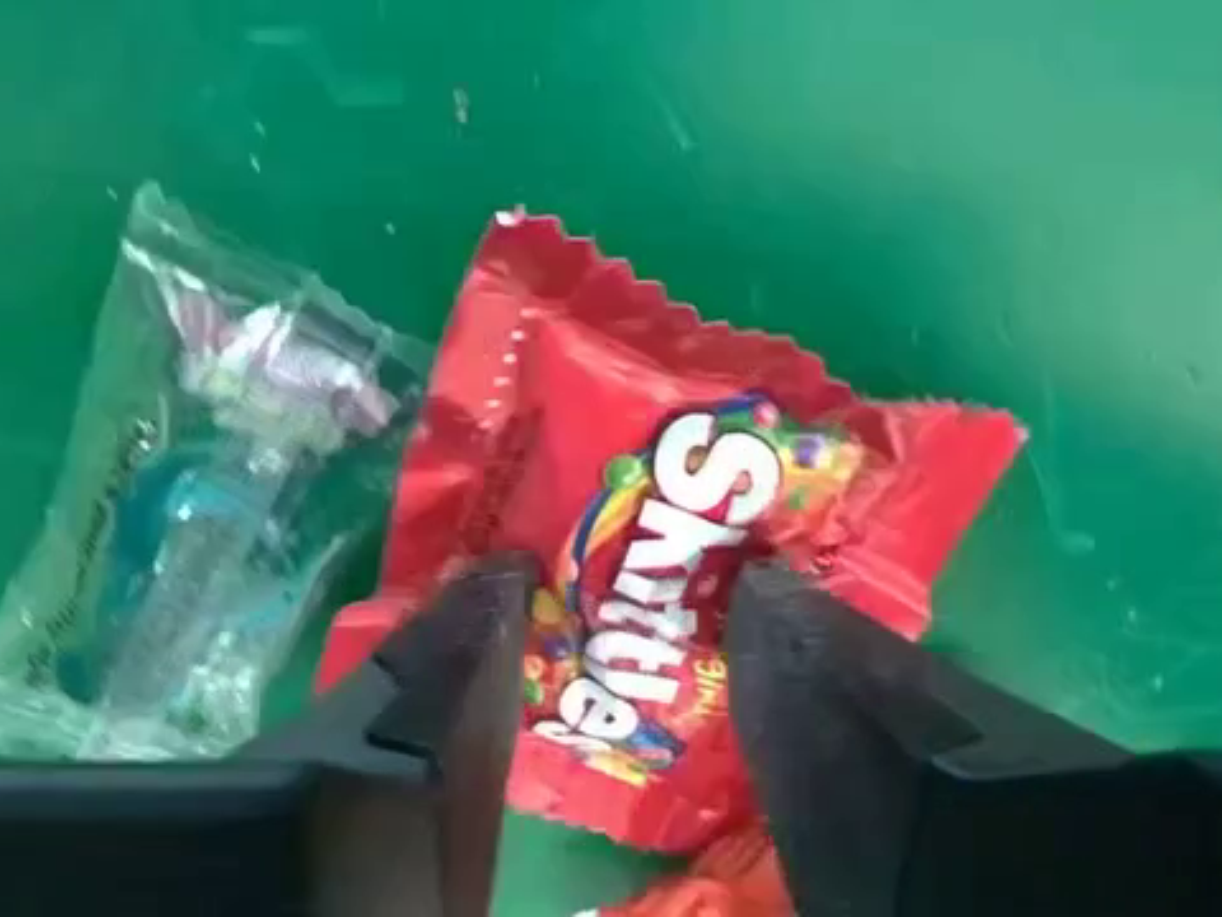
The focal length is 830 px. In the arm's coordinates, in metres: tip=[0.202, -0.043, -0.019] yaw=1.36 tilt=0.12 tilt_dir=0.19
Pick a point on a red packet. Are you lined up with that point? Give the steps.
Red packet: pixel (647, 447)
Where the gripper would land: (640, 594)
Error right in the picture ≈ -0.002 m
Error up in the picture ≈ 0.026 m
Picture right, in the arm's axes = (cos(yaw), sin(yaw)) = (cos(1.36), sin(1.36)) = (0.209, 0.978)
Picture up, in the arm's axes = (-sin(yaw), cos(yaw)) = (-0.978, 0.209)
Move = error right × picture right + error up × picture up = -0.002 × (0.209, 0.978) + 0.026 × (-0.978, 0.209) = (-0.026, 0.003) m
New position = tip + move = (0.202, -0.043) + (-0.026, 0.003) = (0.176, -0.040) m
Length of the move = √((-0.026)² + 0.003²) = 0.026 m
Lined up (within 0.02 m)? 0.026 ≥ 0.02, so no
